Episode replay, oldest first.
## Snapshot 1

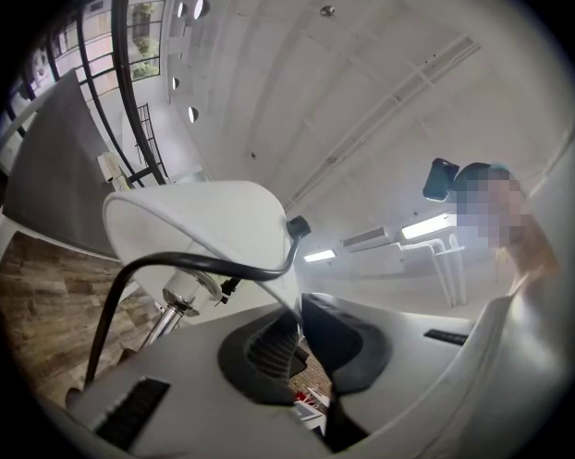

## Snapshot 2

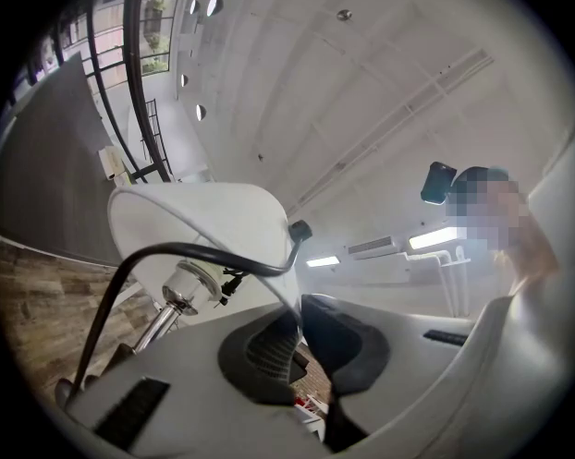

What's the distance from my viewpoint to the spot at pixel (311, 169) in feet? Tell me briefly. Maybe 10.0 feet.
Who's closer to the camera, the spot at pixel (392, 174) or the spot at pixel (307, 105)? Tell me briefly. Going with the spot at pixel (392, 174).
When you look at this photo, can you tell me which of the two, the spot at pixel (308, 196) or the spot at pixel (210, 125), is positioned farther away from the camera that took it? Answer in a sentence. The spot at pixel (210, 125) is deeper.
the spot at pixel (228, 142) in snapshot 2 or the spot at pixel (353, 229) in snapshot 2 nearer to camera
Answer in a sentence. The spot at pixel (353, 229) in snapshot 2 is in front.
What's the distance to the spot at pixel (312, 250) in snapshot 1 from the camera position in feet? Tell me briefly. Estimated at 14.2 feet.
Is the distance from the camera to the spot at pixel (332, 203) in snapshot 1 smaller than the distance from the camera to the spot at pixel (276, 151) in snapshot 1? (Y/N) Y
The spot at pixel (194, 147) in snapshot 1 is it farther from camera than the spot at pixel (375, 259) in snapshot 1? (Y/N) Y
